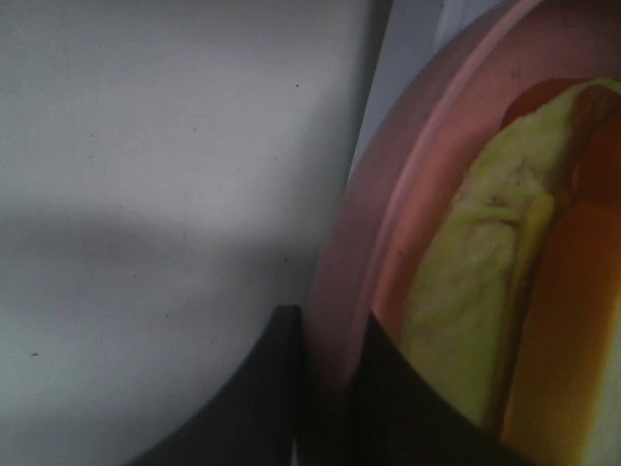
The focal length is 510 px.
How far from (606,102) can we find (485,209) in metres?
0.041

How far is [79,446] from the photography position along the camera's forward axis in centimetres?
17.0

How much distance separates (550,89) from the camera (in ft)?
0.432

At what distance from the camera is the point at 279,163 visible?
184 mm

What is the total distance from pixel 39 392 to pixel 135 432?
35 mm

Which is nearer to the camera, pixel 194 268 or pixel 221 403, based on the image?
pixel 221 403

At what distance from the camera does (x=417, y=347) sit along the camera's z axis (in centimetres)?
12.8

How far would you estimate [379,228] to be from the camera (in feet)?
0.298

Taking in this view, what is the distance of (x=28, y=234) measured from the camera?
0.152 metres

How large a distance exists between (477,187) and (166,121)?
0.099 m

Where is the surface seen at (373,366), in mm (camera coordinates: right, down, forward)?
(11, 23, 89)

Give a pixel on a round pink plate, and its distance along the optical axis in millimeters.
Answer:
[398, 189], 91 millimeters

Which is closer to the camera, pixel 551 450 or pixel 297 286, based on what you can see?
pixel 551 450

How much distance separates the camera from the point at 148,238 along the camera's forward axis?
168 millimetres

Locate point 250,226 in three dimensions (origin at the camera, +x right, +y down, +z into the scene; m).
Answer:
(-0.022, -0.002, 0.184)

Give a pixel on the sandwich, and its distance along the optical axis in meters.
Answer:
[469, 292], 0.128 meters

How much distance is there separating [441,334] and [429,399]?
50mm

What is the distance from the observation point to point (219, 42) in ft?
0.549

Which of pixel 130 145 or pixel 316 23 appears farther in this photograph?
pixel 316 23
